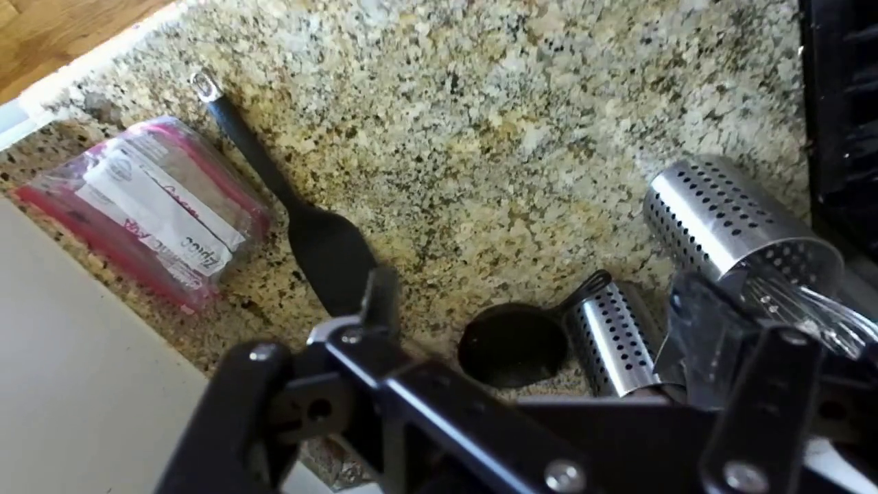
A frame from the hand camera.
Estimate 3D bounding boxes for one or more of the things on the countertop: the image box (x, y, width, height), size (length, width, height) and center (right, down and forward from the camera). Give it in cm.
clear ziploc bag: [16, 117, 254, 196], [19.8, 13.9, 9.6], [-29.2, -4.4, 55.9] cm

